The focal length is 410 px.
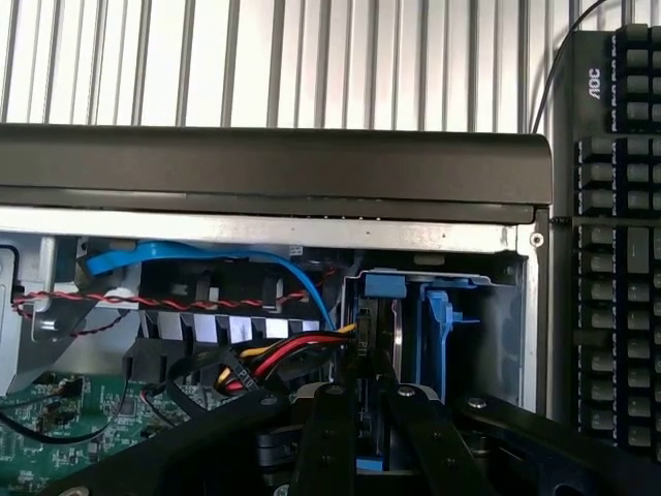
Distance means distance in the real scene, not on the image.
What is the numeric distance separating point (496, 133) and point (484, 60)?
0.225 meters

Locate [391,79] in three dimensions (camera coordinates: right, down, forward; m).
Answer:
(0.052, -0.147, 0.344)

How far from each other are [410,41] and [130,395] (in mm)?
367

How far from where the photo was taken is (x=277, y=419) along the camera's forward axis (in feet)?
0.314

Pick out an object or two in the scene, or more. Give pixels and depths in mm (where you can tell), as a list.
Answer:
- blue data cable (157, 251)
- disk (378, 336): 169 mm
- blue plastic bracket (438, 326): 186 mm
- keyboard (614, 259): 279 mm

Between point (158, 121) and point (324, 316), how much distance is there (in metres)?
0.250

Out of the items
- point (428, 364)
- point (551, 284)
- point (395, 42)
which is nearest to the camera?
point (428, 364)

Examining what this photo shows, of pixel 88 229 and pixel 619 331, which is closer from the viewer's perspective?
pixel 88 229

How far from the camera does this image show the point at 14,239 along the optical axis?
23.8cm

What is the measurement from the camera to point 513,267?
0.525 feet

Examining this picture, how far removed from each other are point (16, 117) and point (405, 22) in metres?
0.353

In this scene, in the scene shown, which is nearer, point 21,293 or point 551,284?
point 21,293

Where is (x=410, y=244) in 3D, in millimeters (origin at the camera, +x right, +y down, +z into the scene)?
(30, -3, 151)

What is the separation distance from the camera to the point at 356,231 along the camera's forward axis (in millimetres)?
152

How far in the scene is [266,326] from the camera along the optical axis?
0.735ft

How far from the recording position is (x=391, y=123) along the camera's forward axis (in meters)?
0.340

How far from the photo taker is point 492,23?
341 mm

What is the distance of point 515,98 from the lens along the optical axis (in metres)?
0.334
